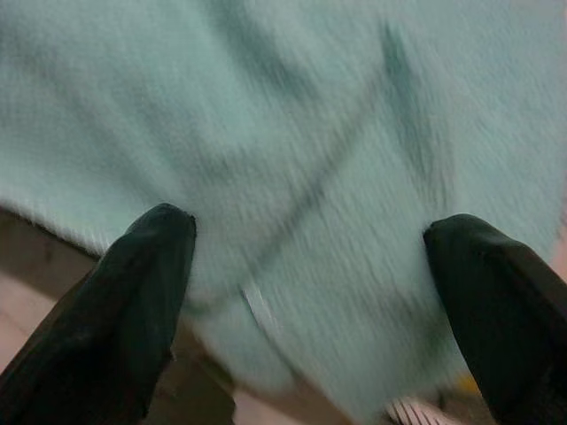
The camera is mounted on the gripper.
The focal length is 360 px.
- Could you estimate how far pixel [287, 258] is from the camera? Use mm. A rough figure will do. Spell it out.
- ninety-five millimetres
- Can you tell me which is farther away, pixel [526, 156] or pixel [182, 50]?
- pixel [526, 156]
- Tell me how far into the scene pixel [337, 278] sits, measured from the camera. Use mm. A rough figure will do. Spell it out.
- ninety-six millimetres
